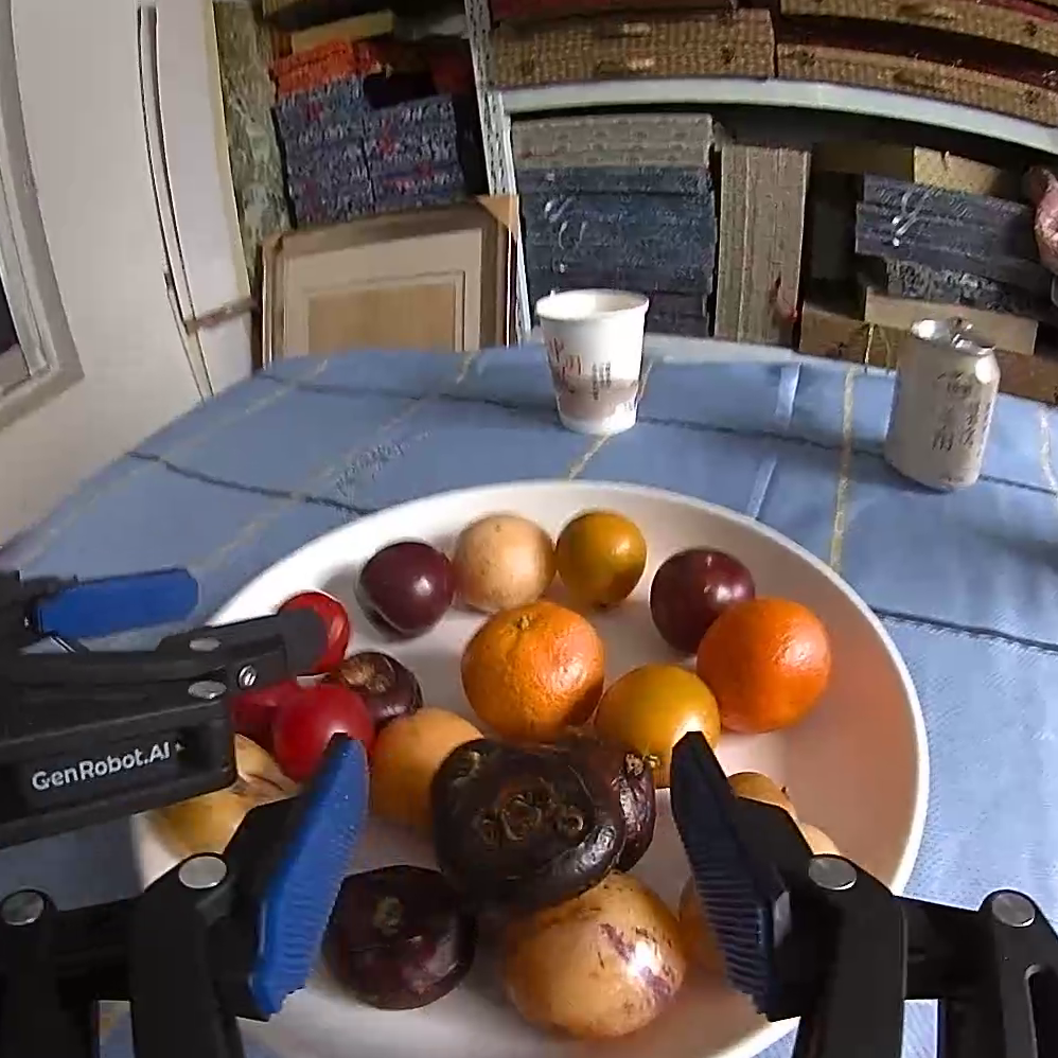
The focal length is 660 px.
### is the paper cup at x=593, y=359 over 5 cm wide
Reply YES or NO.
YES.

### Which is at less depth: the paper cup at x=593, y=359 or the dark wrinkled fruit at x=531, y=826?
dark wrinkled fruit

### Which has the lower depth value, the white plate at x=889, y=728 or the drink can at x=939, y=416?
white plate

